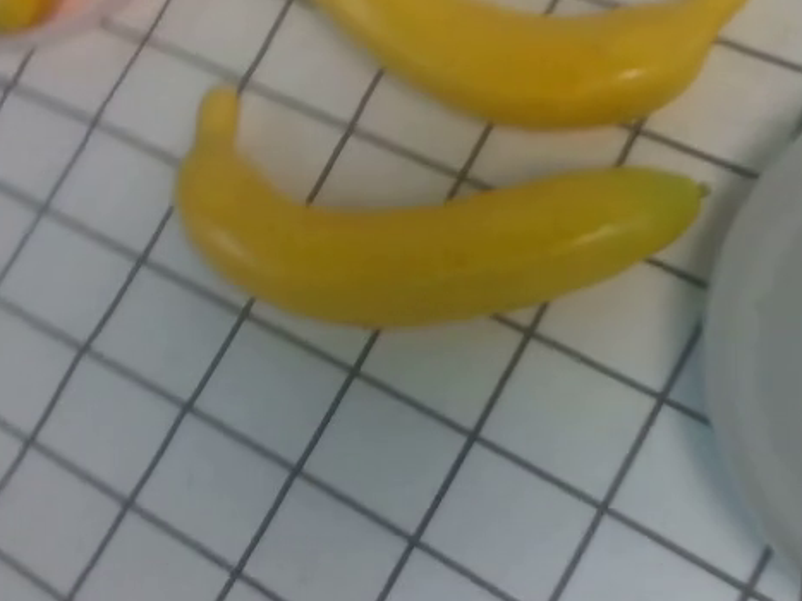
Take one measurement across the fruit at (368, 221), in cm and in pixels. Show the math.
True span ~ 15.4 cm
Edge pixels: (177, 184), (620, 270)
Apparent span = sqrt((620 - 177)**2 + (270 - 184)**2) = 451 px
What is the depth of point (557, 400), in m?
0.336
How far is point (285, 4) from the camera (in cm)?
40.2
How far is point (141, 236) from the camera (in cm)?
39.6
